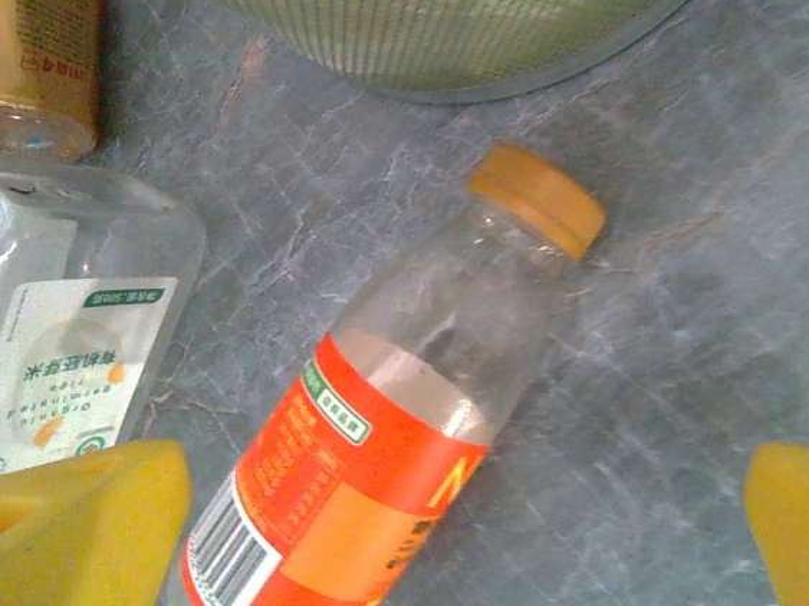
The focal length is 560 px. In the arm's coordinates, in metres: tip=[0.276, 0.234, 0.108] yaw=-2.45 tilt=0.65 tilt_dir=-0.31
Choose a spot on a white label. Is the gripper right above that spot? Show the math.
White label: at (78, 339)
Where the gripper would land: (578, 390)
Offset right in the picture ≈ -0.158 m
Offset up in the picture ≈ 0.015 m
Picture right, in the arm's axes = (cos(yaw), sin(yaw)) = (cos(-2.45), sin(-2.45)) = (-0.770, -0.638)
Picture up, in the arm's axes = (-sin(yaw), cos(yaw)) = (0.638, -0.770)
Move = offset right × picture right + offset up × picture up = -0.158 × (-0.770, -0.638) + 0.015 × (0.638, -0.770) = (0.131, 0.089) m
Target = tip + move = (0.276, 0.234) + (0.131, 0.089) = (0.407, 0.323) m
Distance to move = √(0.131² + 0.089²) = 0.158 m
Lined up (within 0.02 m)? 0.158 ≥ 0.02, so no
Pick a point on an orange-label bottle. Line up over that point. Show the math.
Orange-label bottle: at (324, 511)
Where the gripper would land: (578, 390)
Offset right in the picture ≈ -0.052 m
Offset up in the picture ≈ -0.026 m
Picture right, in the arm's axes = (cos(yaw), sin(yaw)) = (cos(-2.45), sin(-2.45)) = (-0.770, -0.638)
Picture up, in the arm's axes = (-sin(yaw), cos(yaw)) = (0.638, -0.770)
Move = offset right × picture right + offset up × picture up = -0.052 × (-0.770, -0.638) + (-0.026) × (0.638, -0.770) = (0.023, 0.053) m
Target = tip + move = (0.276, 0.234) + (0.023, 0.053) = (0.299, 0.287) m
Distance to move = √(0.023² + 0.053²) = 0.058 m
Already lined up (within 0.02 m)? 0.058 ≥ 0.02, so no
